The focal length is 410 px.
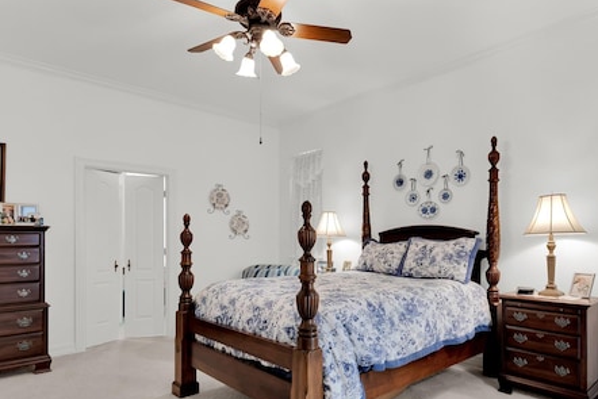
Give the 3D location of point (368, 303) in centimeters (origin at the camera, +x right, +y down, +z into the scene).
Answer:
(45, 66, 253)

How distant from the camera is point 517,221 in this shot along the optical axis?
11.7ft

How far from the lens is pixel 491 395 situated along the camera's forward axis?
2.96 metres

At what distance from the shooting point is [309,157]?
19.5 ft

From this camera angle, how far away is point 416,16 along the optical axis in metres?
3.33

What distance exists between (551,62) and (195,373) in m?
3.94

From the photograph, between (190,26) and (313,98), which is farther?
(313,98)

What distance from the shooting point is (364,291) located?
2.82m

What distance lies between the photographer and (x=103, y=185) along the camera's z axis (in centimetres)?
513

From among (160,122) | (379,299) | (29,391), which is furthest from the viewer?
(160,122)

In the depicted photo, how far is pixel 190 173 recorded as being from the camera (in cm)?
556

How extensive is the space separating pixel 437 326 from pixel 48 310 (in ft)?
11.8

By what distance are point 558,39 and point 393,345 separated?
9.60ft

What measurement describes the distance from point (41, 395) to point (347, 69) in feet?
13.2

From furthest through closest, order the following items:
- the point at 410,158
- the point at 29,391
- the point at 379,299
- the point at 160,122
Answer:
the point at 160,122, the point at 410,158, the point at 29,391, the point at 379,299

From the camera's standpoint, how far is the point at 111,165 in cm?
497

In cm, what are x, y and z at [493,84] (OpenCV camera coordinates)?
(186, -109, 386)

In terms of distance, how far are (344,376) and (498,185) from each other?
2500mm

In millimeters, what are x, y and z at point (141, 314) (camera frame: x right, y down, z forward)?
(-1984, 1480, 5337)

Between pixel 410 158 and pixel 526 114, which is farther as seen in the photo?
pixel 410 158

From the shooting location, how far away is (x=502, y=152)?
373 cm

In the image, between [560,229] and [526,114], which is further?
[526,114]

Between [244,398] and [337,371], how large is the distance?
49.3 inches
